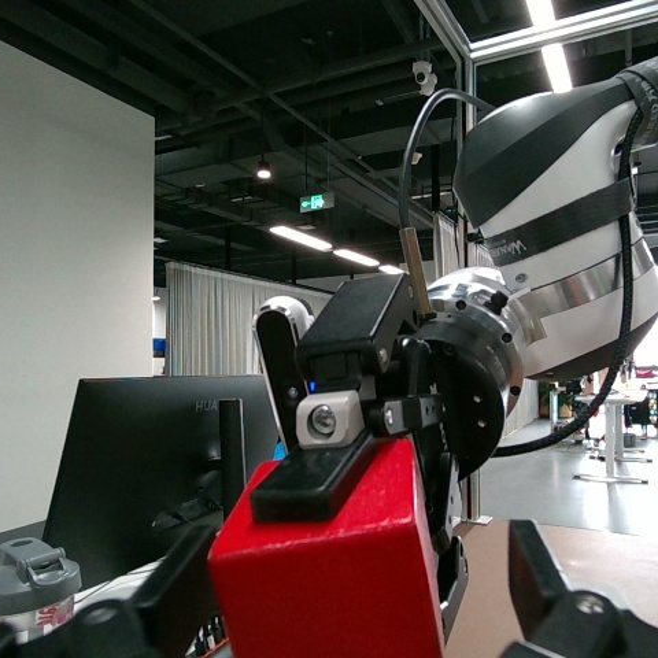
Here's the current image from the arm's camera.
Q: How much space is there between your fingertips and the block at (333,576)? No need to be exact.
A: approx. 5cm
